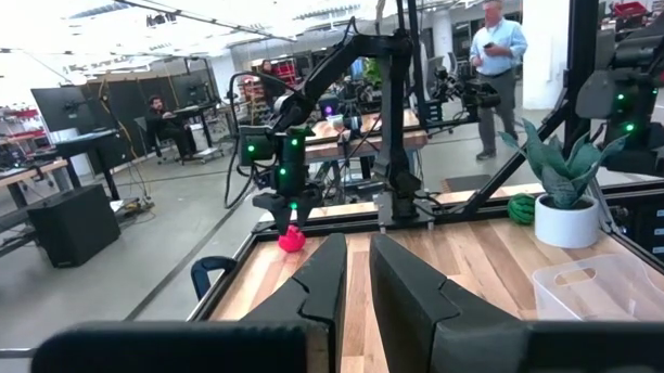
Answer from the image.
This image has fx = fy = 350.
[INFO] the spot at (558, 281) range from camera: 54.1 cm.
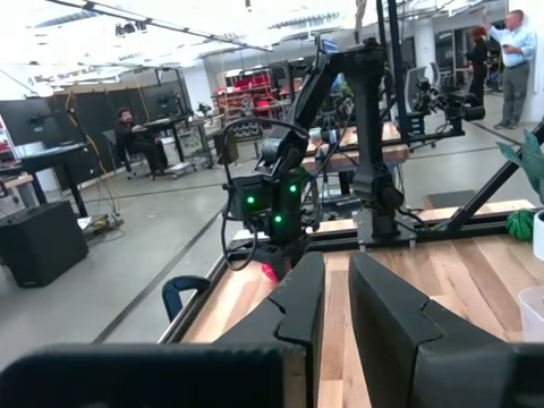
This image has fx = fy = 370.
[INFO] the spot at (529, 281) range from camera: 55.5 cm.
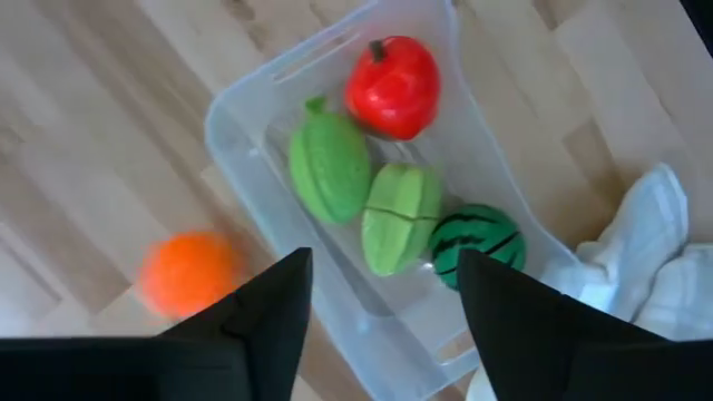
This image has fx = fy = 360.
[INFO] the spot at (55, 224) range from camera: 25.1 cm.
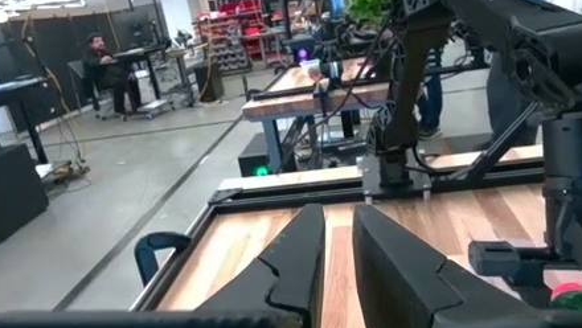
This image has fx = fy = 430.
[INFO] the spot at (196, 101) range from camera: 565.9 cm.
